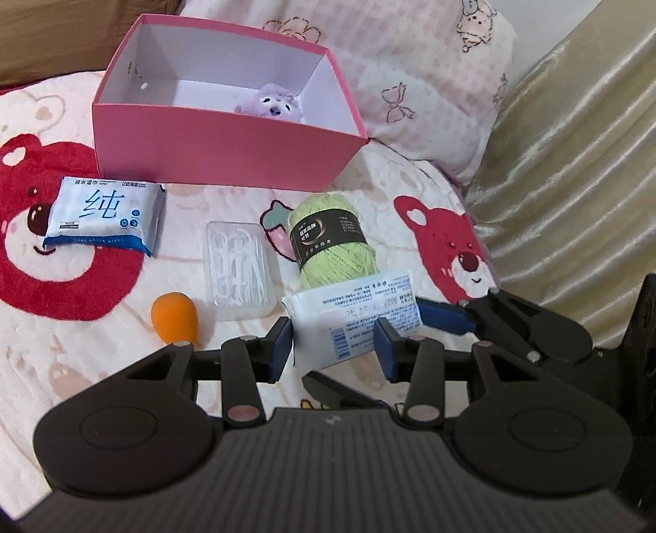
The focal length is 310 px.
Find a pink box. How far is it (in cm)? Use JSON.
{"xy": [174, 82], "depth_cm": 35.7}
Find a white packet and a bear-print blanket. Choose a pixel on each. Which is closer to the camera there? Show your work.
White packet: at (333, 319), depth ~ 15.2 cm
Bear-print blanket: at (74, 306), depth ~ 18.7 cm
Depths: 15.2 < 18.7
Closer to the camera: white packet
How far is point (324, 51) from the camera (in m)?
0.389
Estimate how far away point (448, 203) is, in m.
0.528
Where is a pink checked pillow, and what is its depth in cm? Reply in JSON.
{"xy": [424, 67], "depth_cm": 44.4}
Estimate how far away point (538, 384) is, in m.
0.061
